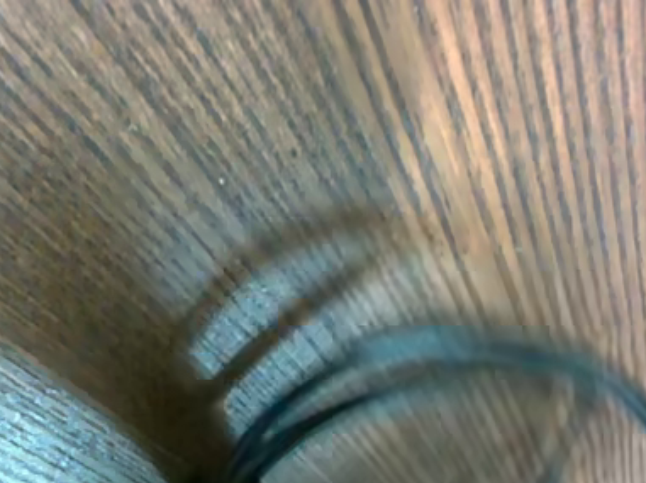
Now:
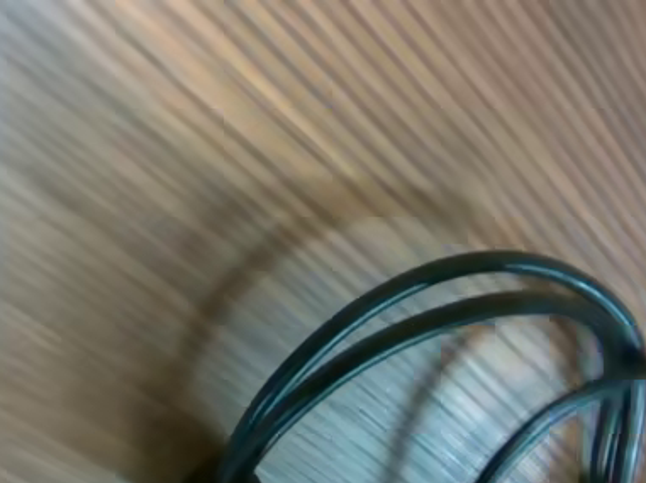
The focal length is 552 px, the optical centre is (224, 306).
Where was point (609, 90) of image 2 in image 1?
out of view
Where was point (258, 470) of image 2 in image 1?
on the gripper
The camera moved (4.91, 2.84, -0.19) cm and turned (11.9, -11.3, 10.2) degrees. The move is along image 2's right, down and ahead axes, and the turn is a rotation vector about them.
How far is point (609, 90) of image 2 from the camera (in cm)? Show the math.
Same point in image 1: out of view, so can't triangulate
Depth ≈ 9.0 cm
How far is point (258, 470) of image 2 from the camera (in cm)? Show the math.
Same point in image 1: it moves with the camera, so can't triangulate
Depth ≈ 9.8 cm
